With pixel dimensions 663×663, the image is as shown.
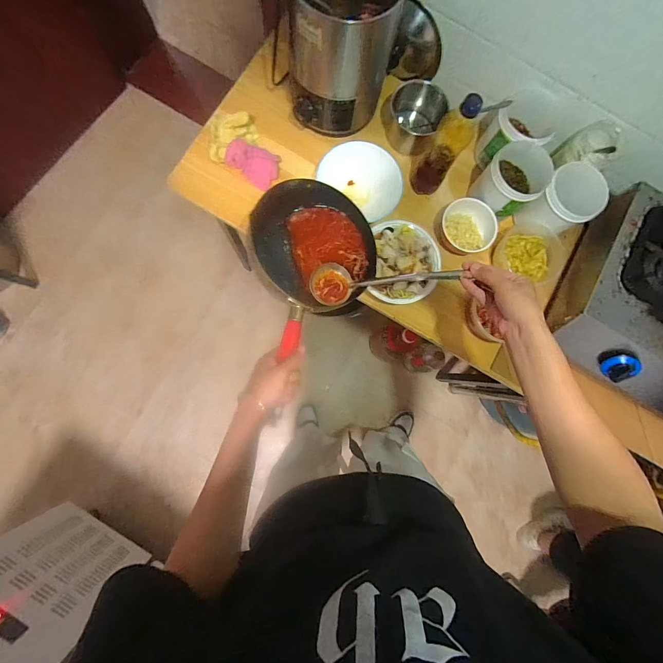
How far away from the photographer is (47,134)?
56.07 inches

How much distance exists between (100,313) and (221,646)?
142.3 centimetres

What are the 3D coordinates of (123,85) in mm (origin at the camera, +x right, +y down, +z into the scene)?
(-958, -1131, 1551)

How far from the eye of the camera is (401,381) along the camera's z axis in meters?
1.45

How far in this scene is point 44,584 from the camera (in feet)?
2.80

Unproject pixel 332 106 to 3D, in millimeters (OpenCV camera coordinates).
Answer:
(3, -449, 673)

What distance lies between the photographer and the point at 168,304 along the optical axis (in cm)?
140.2

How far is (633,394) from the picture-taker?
72.0 centimetres

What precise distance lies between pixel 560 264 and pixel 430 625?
73.7 cm

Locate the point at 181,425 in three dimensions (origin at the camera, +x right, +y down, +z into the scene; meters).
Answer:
(-0.605, 0.381, 1.363)

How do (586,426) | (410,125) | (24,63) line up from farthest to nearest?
(24,63)
(410,125)
(586,426)

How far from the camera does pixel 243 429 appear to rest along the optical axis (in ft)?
1.35

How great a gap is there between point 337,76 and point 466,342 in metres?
0.58

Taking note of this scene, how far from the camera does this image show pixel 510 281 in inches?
17.67

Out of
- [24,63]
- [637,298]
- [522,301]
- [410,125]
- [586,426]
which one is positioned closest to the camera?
[586,426]

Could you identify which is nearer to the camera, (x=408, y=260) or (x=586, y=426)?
(x=586, y=426)

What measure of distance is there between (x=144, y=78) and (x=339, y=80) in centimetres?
146.9

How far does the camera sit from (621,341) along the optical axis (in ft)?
2.06

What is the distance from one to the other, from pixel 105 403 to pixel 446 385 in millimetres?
1385

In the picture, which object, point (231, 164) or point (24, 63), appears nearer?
point (231, 164)

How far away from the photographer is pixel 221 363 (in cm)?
142.1

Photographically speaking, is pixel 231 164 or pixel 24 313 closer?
pixel 231 164

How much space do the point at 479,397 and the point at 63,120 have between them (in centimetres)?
213.1
